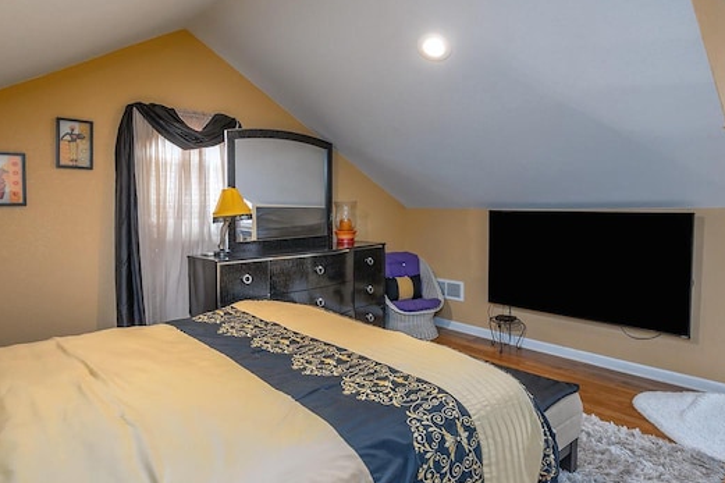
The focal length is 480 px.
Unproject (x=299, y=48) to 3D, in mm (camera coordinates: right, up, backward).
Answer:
(-426, 1320, -3317)

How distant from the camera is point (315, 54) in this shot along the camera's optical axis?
3.33 m

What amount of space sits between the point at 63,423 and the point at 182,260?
96.1 inches

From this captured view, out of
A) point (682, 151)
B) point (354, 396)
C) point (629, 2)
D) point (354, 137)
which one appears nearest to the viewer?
point (354, 396)

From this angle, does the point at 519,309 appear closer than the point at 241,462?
No

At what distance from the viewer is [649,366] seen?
3609 mm

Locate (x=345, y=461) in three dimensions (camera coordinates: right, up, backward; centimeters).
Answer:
(-4, -54, -115)

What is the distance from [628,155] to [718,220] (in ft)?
2.82

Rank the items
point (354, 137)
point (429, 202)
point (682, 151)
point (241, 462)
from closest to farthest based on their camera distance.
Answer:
1. point (241, 462)
2. point (682, 151)
3. point (354, 137)
4. point (429, 202)

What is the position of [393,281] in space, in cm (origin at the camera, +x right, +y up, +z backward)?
(31, -41, -475)

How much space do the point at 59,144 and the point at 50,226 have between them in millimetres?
528

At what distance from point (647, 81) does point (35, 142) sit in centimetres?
357

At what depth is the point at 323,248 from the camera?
13.8 feet

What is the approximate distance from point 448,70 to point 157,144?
2.09 metres

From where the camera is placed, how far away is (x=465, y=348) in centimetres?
438

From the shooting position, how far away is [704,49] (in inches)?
86.6

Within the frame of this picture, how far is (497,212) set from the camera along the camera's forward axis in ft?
14.5

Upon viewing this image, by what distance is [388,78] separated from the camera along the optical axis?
326 centimetres

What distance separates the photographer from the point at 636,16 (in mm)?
2171

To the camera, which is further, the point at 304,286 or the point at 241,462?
the point at 304,286

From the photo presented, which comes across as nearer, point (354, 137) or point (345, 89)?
point (345, 89)

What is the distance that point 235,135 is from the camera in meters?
3.77

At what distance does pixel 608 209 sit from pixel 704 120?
1.27 metres
